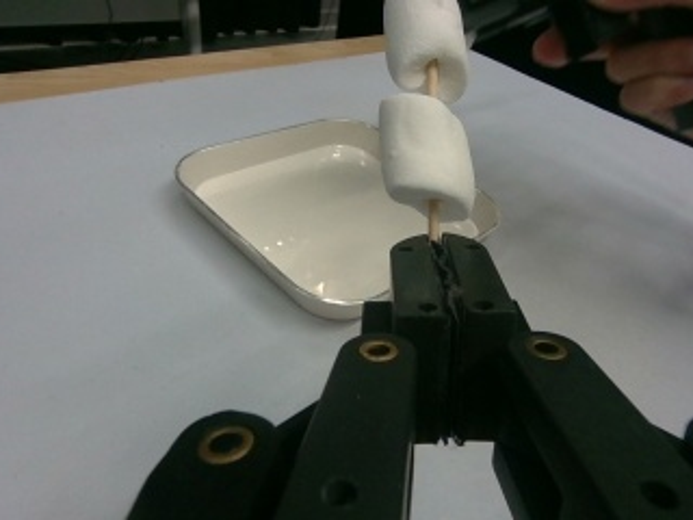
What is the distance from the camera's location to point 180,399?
18.2cm

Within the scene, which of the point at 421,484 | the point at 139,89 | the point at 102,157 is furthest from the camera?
the point at 139,89

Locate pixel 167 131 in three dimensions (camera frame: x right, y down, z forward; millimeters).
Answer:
(-121, -88, 331)

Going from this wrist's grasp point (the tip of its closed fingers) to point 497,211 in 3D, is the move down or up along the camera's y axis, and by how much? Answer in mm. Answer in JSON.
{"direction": "up", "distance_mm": 37}

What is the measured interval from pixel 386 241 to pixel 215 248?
0.304ft

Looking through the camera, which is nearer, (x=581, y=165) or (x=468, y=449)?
(x=468, y=449)

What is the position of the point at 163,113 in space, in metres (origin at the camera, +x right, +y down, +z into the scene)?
(-0.131, -0.106, 0.349)

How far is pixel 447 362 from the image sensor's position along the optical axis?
7.9 centimetres

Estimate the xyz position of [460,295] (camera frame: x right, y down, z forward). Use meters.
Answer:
(0.021, 0.006, 0.083)

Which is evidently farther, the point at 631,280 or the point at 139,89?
the point at 139,89

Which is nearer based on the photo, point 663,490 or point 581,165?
point 663,490

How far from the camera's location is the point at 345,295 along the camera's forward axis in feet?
0.763

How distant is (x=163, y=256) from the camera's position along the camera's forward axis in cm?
23.9

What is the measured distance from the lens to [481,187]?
1.111ft

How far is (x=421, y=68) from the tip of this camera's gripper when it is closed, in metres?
0.071

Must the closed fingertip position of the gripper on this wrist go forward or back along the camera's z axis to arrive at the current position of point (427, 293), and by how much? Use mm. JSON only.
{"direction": "back", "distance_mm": 26}

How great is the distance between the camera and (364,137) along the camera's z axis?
1.123 ft

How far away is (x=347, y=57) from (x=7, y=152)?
1.086ft

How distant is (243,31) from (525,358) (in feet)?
7.661

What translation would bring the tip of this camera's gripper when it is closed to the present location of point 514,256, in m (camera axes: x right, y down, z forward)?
(0.083, -0.009, 0.169)

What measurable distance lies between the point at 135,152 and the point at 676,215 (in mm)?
401

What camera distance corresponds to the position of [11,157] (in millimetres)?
284

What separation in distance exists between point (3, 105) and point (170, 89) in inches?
4.21

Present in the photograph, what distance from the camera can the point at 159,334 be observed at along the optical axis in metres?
0.204

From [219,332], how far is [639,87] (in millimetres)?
231

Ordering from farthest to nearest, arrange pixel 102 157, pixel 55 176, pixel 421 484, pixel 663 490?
pixel 102 157, pixel 55 176, pixel 421 484, pixel 663 490

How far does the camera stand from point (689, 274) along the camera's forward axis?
295mm
